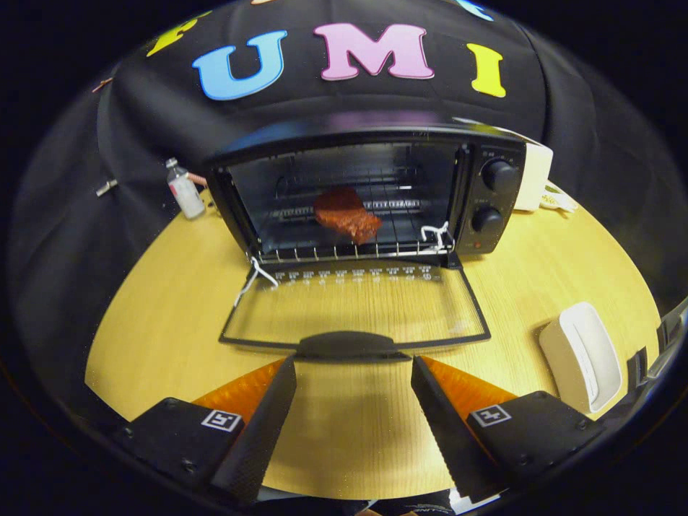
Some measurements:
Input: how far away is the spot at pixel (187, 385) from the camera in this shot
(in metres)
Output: 0.198 m.
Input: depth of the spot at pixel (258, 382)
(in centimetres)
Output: 10.8 cm.
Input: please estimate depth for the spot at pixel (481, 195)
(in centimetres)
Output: 21.3 cm.
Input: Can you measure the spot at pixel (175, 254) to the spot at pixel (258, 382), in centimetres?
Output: 43.4 cm.
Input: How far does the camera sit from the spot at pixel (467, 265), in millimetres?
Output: 288 mm.
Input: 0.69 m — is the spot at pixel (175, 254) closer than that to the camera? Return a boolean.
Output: True
